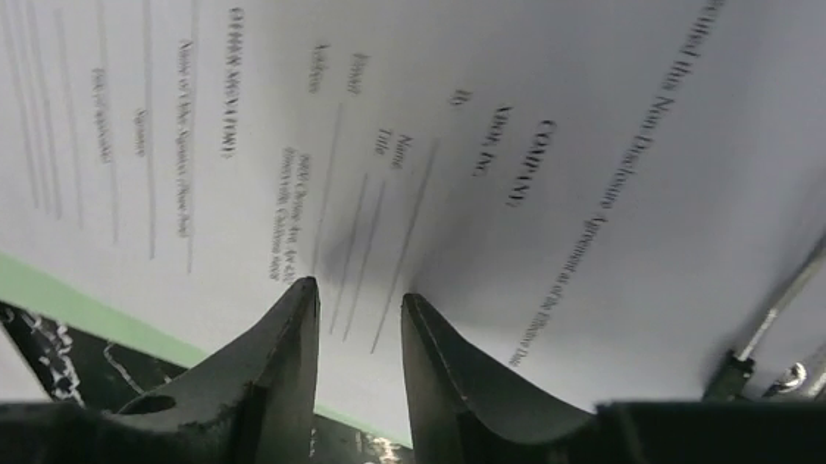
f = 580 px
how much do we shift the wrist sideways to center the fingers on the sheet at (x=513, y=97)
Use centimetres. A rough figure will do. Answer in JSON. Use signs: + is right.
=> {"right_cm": 3}
